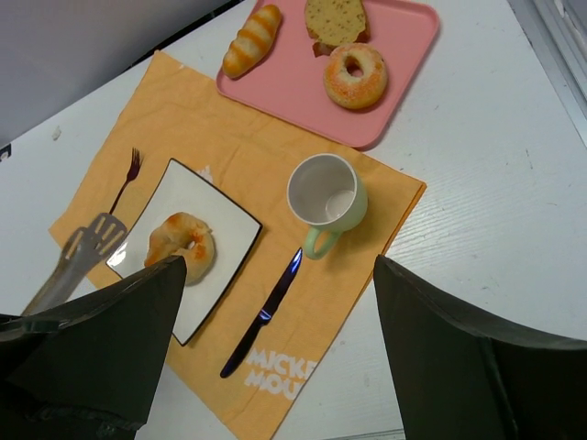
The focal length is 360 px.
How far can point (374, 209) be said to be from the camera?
0.465 m

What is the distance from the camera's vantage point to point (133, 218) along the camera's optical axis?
0.629 m

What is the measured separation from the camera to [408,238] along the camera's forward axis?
1.462 ft

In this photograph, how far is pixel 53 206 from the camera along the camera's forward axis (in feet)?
2.378

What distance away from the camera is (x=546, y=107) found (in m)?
0.414

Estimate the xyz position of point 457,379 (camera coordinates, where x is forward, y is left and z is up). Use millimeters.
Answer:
(78, -36, -34)

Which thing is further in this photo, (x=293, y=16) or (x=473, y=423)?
(x=293, y=16)

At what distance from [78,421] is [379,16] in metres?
0.584

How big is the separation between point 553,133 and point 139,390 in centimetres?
48.1

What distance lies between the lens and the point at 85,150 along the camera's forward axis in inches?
28.24

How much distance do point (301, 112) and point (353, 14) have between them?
15.2cm

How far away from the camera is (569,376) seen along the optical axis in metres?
0.049

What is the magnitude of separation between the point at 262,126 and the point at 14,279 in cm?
61.7

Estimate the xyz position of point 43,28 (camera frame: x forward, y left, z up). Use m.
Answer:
(0.616, 0.434, 0.341)

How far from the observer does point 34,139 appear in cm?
79.6

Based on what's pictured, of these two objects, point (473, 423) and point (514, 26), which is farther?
point (514, 26)

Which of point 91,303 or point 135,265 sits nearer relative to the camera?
point 91,303
